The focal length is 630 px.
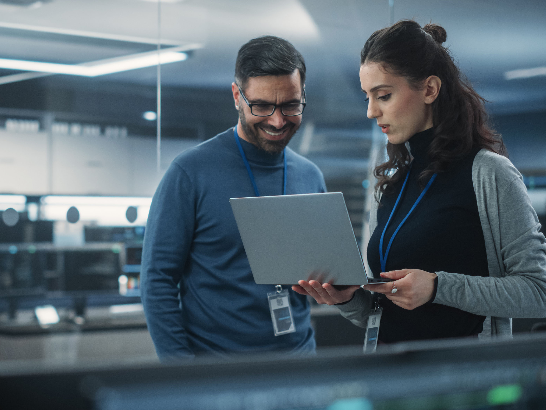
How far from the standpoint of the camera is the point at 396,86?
144 centimetres

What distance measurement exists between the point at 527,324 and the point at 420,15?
172cm

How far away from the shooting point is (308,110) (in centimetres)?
367

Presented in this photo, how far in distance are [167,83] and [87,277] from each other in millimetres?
1140

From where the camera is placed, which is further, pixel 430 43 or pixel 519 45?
pixel 519 45

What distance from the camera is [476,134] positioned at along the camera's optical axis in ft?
4.68

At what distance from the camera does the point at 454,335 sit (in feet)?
4.55

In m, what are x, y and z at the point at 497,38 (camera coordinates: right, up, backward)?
(1.16, 0.87, -3.35)

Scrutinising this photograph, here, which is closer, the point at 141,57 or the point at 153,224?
the point at 153,224

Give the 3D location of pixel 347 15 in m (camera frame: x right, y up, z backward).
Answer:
(0.42, 1.07, -3.60)

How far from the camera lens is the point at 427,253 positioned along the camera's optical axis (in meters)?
1.37

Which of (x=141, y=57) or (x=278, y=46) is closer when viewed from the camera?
(x=278, y=46)

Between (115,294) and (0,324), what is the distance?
608 mm

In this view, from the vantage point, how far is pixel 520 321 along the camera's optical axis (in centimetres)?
327

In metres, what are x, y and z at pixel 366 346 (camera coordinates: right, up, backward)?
(0.20, -0.30, -1.34)

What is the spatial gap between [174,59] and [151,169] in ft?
2.04

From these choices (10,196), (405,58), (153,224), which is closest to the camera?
(405,58)

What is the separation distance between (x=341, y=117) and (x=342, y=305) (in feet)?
7.64

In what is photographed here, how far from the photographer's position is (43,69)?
3224mm

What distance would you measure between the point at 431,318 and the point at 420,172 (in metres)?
0.33

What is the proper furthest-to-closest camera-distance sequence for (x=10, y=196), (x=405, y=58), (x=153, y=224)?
(x=10, y=196) > (x=153, y=224) > (x=405, y=58)

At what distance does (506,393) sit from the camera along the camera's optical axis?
0.57 metres

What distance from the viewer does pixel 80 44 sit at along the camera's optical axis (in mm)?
3305
